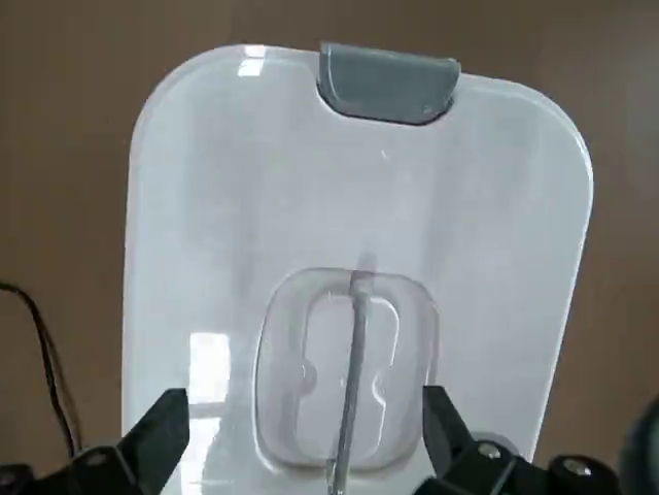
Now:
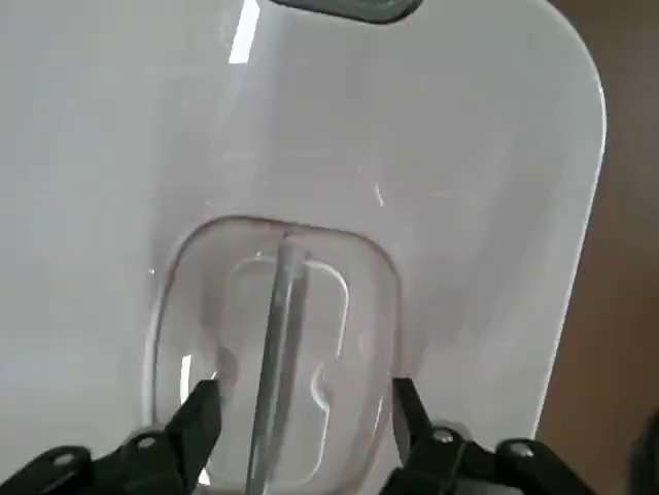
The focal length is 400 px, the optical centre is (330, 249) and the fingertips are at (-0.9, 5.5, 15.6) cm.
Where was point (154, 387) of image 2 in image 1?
[256, 394]
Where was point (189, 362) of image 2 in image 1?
[281, 375]
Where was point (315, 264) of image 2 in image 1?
[376, 299]
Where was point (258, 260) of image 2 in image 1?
[330, 297]
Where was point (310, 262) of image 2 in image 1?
[372, 298]
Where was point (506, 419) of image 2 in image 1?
[516, 414]
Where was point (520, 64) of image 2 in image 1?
[526, 148]
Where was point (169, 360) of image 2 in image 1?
[266, 373]
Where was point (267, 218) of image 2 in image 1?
[338, 268]
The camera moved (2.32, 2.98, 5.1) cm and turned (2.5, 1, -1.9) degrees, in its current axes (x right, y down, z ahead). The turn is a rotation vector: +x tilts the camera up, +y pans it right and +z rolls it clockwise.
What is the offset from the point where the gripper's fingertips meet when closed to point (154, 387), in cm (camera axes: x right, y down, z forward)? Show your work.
Same point in image 1: (256, 394)
Lens distortion: small
With the camera's turn undone = (256, 394) rotated by (-2.5, -1, 1.9) degrees = (242, 412)
Shift in x = 242 - 154 = 88 px
Pixels from centre = 242 - 330 = -88 px
Depth = (focal length * move right - pixels from centre * move ahead) / shift = (400 * 2.32 - (-88) * 5.1) / 88 = (928 - (-448.8)) / 88 = 1376.8 / 88 = 15.6 cm
Right of the camera = (x - centre x) * depth / focal length = (154 - 330) * 15.6 / 400 = -6.9 cm
Down from the camera = (y - centre y) * depth / focal length = (387 - 249) * 15.6 / 400 = 5.4 cm
Offset = (right, down, depth) - fingertips = (-6.9, 5.4, 15.6) - (-0.9, 5.5, 15.6) = (-6.0, -0.1, 0.0) cm
Between the fingers? no
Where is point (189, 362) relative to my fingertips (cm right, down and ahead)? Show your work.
Same point in image 1: (281, 375)
Lens distortion: small
With the camera's turn undone = (281, 375) rotated by (-2.5, -1, 1.9) degrees = (269, 393)
Shift in x = 269 - 189 = 80 px
Pixels from centre = 269 - 330 = -61 px
Depth = (focal length * move right - pixels from centre * move ahead) / shift = (400 * 2.32 - (-61) * 5.1) / 80 = (928 - (-311.1)) / 80 = 1239.1 / 80 = 15.5 cm
Right of the camera = (x - centre x) * depth / focal length = (189 - 330) * 15.5 / 400 = -5.5 cm
Down from the camera = (y - centre y) * depth / focal length = (362 - 249) * 15.5 / 400 = 4.4 cm
Offset = (right, down, depth) - fingertips = (-5.5, 4.4, 15.5) - (-0.9, 5.5, 15.6) = (-4.6, -1.1, -0.1) cm
Between the fingers? maybe
